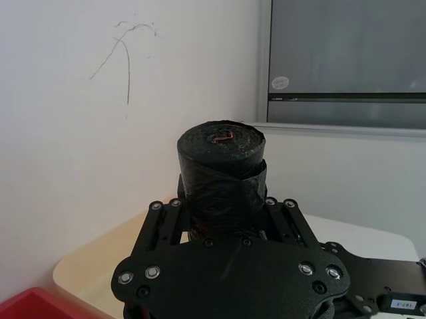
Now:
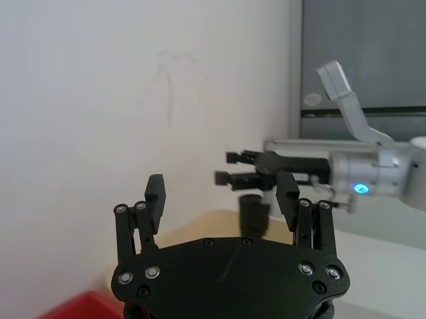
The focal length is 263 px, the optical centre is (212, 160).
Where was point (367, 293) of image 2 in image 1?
hidden
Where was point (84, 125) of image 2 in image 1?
[20, 99]
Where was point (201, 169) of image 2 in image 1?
[164, 151]
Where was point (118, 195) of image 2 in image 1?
[67, 180]
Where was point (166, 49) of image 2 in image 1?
[122, 16]
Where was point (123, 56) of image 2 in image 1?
[68, 19]
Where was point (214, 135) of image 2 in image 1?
[178, 116]
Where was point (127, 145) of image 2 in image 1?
[77, 123]
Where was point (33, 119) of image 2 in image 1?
out of view
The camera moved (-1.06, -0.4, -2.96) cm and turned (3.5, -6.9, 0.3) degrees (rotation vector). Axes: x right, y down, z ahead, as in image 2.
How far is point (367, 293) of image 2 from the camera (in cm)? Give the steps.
In image 1: hidden, so can't triangulate
Estimated depth ≈ 55.1 cm
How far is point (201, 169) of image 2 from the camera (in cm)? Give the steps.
In image 1: (164, 151)
Lens distortion: small
Corrected for the turn = (164, 151) rotated by (-3.5, 6.9, -0.3) degrees = (196, 167)
Parallax in x = 196 − 201 = -5 px, too small to triangulate
Estimated depth ≈ 65.2 cm
